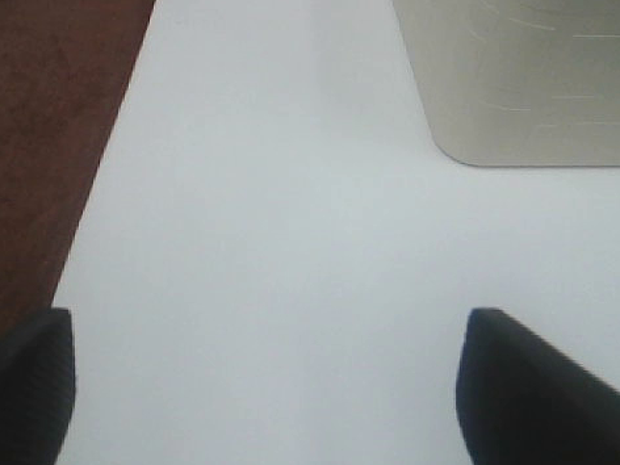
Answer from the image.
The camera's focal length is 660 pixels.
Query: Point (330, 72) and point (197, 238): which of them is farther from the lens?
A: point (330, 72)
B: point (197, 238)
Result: A
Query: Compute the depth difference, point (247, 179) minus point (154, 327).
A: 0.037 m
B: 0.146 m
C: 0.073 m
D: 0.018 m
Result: C
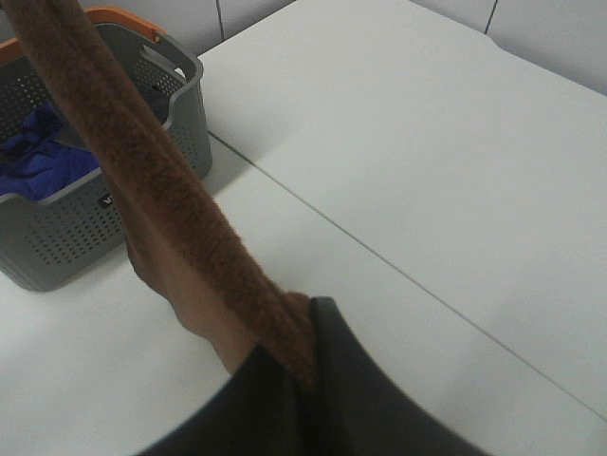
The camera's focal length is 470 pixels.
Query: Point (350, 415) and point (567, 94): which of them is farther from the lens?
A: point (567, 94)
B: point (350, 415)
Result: A
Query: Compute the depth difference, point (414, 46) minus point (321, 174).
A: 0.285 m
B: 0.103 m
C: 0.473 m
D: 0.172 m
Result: D
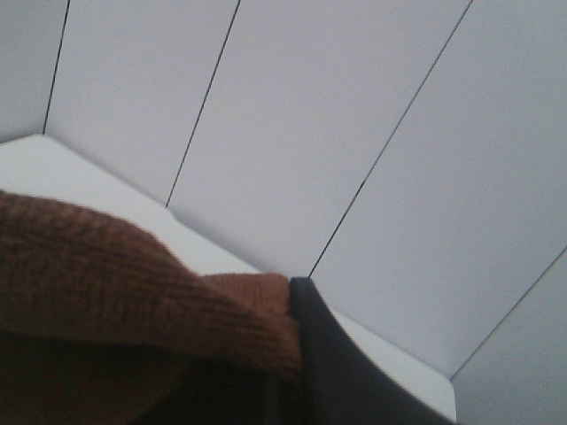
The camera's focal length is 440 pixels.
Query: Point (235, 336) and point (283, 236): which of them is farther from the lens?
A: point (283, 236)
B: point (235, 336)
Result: A
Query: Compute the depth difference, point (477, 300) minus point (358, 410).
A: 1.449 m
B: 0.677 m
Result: B
